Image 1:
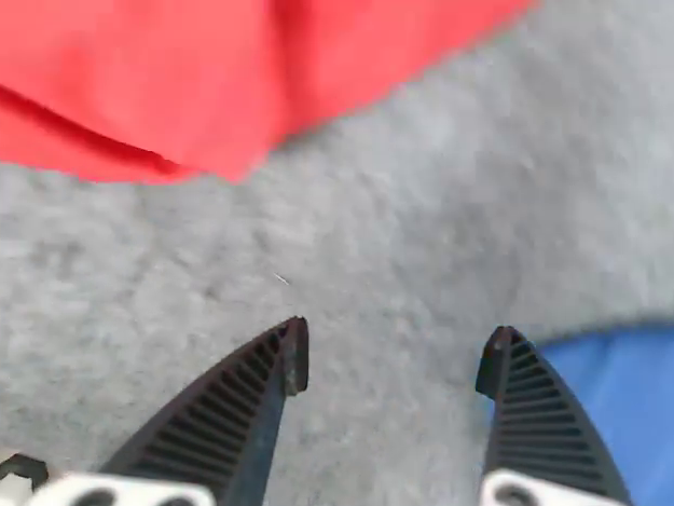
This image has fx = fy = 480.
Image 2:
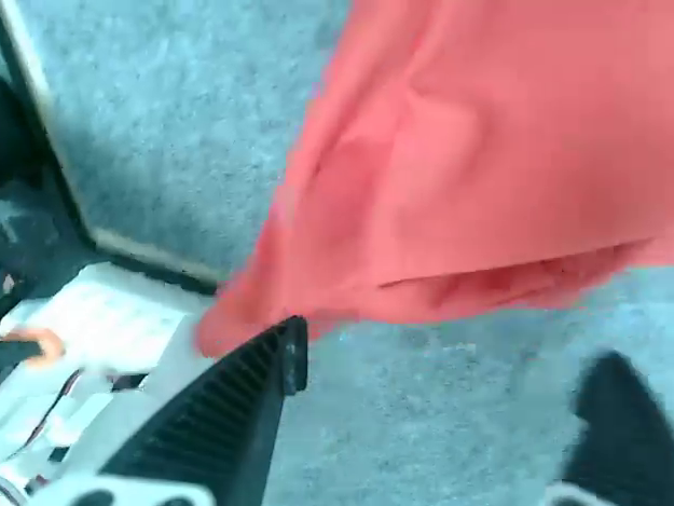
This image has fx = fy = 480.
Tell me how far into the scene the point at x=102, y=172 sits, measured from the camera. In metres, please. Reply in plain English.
About 0.191 meters.
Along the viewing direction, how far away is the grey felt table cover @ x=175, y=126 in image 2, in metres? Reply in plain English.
I'd estimate 0.182 meters.
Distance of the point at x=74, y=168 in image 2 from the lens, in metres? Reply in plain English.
Roughly 0.191 meters.
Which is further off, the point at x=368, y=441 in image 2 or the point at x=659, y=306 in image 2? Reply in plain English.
That's the point at x=368, y=441 in image 2.
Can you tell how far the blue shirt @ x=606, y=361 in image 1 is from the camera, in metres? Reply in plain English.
Around 0.235 meters.
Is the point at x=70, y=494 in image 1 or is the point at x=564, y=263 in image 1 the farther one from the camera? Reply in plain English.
The point at x=564, y=263 in image 1 is further away.
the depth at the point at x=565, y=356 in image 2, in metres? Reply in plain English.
Looks like 0.224 meters.
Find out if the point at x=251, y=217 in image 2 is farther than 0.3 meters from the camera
Nope.
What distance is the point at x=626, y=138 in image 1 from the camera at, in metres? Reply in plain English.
It's 0.229 meters away.
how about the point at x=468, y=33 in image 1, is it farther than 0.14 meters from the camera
Yep.
